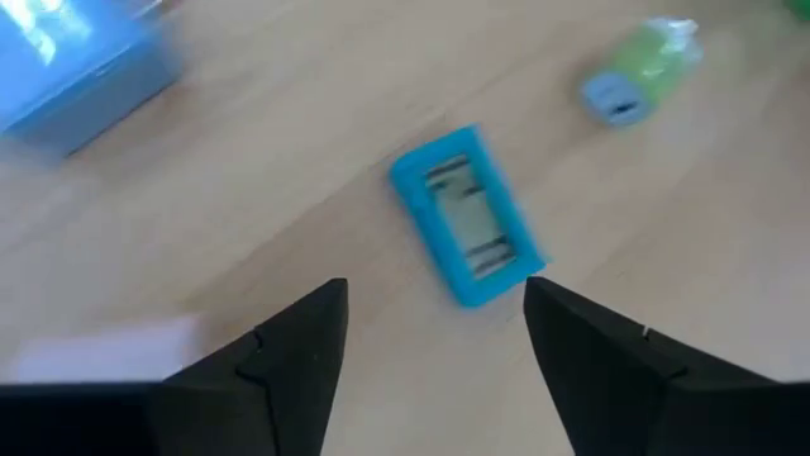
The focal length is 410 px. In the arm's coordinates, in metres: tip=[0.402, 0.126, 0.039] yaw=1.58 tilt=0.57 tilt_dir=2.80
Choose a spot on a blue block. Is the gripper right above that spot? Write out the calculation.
Blue block: at (89, 62)
Spot straight below the gripper: (401, 296)
Error right in the picture ~ -0.102 m
Error up in the picture ~ 0.067 m
Picture right, in the arm's axes = (cos(yaw), sin(yaw)) = (cos(1.58), sin(1.58)) = (-0.009, 1.000)
Picture up, in the arm's axes = (-sin(yaw), cos(yaw)) = (-1.000, -0.009)
Move = error right * picture right + error up * picture up = -0.102 * (-0.009, 1.000) + 0.067 * (-1.000, -0.009) = (-0.066, -0.103) m
Target = tip + move = (0.402, 0.126) + (-0.066, -0.103) = (0.336, 0.023) m
Distance to move = sqrt((-0.066)**2 + (-0.103)**2) = 0.122 m
Lined up (within 0.02 m)? 0.122 >= 0.02, so no
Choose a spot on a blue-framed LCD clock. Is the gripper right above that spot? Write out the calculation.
Blue-framed LCD clock: at (446, 176)
Spot straight below the gripper: (401, 296)
Error right in the picture ~ 0.014 m
Error up in the picture ~ 0.045 m
Picture right, in the arm's axes = (cos(yaw), sin(yaw)) = (cos(1.58), sin(1.58)) = (-0.009, 1.000)
Picture up, in the arm's axes = (-sin(yaw), cos(yaw)) = (-1.000, -0.009)
Move = error right * picture right + error up * picture up = 0.014 * (-0.009, 1.000) + 0.045 * (-1.000, -0.009) = (-0.045, 0.014) m
Target = tip + move = (0.402, 0.126) + (-0.045, 0.014) = (0.357, 0.140) m
Distance to move = sqrt((-0.045)**2 + 0.014**2) = 0.047 m
Lined up (within 0.02 m)? 0.047 >= 0.02, so no
